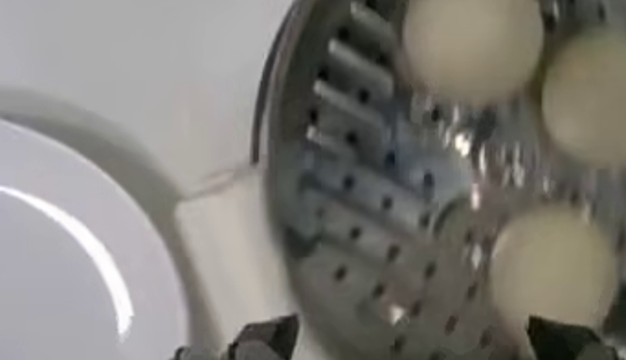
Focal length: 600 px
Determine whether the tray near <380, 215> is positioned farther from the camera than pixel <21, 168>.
No.
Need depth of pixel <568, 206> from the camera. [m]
Roughly 0.33 meters.
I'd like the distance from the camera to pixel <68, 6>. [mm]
Roughly 446 millimeters.
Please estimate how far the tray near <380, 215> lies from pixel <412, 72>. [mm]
Roughly 81 millimeters.
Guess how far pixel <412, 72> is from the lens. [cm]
Roughly 33 centimeters.
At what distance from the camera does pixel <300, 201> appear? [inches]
Roughly 13 inches.
